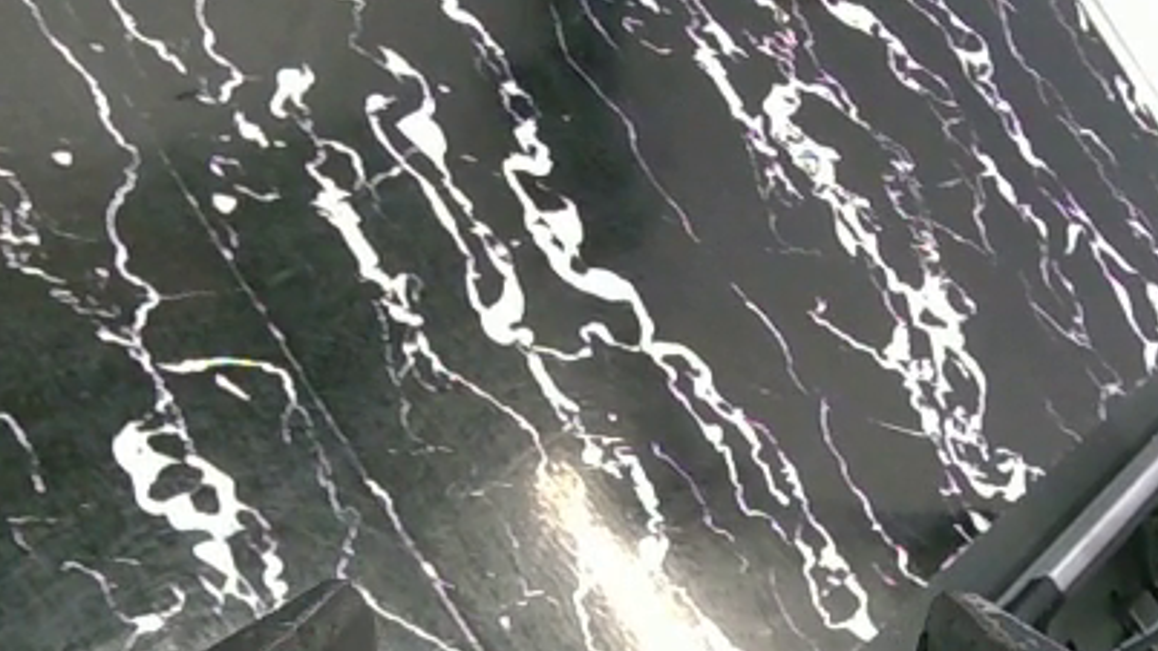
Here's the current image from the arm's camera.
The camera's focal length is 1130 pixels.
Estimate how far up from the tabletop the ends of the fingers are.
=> The tips are 0.225 m up.
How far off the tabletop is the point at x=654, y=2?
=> It's 0.000 m up.
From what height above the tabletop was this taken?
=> The camera is at 0.356 m.
